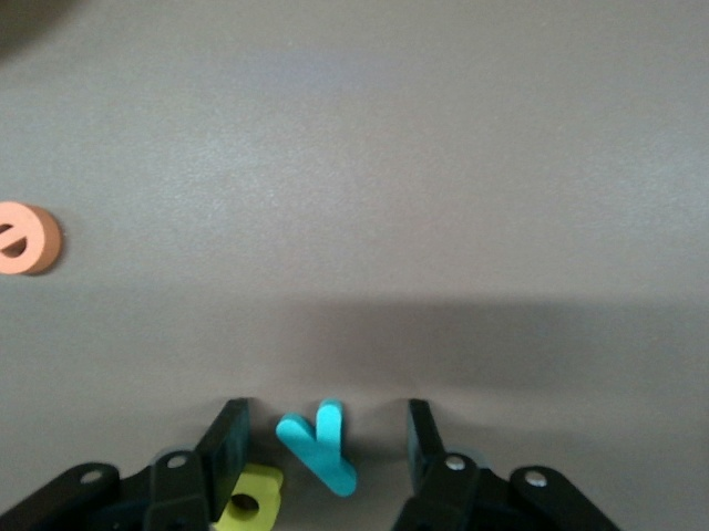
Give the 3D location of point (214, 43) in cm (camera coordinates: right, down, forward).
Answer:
(-5.2, -8.1, 15.4)

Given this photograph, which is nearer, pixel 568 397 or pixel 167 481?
pixel 167 481

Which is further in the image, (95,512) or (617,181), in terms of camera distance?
(617,181)

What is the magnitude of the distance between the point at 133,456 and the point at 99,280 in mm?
68

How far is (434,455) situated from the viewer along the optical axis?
4.69 inches

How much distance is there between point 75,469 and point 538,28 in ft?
0.642

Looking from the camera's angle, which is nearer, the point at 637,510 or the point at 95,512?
the point at 95,512

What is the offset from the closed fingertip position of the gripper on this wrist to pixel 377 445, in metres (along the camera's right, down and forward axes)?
(0.018, 0.005, -0.008)

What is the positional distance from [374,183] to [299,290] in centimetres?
4.7

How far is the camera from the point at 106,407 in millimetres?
160

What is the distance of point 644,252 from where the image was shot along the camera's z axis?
0.150 meters

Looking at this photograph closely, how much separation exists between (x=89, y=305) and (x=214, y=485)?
85 millimetres

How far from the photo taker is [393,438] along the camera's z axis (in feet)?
0.511

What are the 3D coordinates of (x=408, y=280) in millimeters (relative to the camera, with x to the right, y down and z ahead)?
(18, 5, 154)

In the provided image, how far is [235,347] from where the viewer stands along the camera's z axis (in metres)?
0.157

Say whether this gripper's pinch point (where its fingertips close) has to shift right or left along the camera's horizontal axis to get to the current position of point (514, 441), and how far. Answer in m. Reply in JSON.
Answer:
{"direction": "right", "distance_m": 0.068}

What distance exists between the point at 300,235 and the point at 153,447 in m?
0.098

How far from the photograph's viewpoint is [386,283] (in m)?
0.154

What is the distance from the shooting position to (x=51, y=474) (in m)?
0.162

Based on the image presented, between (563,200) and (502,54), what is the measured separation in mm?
56

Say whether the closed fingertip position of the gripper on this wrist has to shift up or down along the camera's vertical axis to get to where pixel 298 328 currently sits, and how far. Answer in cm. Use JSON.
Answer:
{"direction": "up", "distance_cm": 3.8}

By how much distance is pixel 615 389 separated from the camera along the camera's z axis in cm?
15.2

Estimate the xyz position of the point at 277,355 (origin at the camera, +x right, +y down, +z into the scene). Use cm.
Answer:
(-2.9, 3.2, 15.7)

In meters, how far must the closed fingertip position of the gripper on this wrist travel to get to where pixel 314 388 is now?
0.018

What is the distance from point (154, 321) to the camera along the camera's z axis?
0.158m
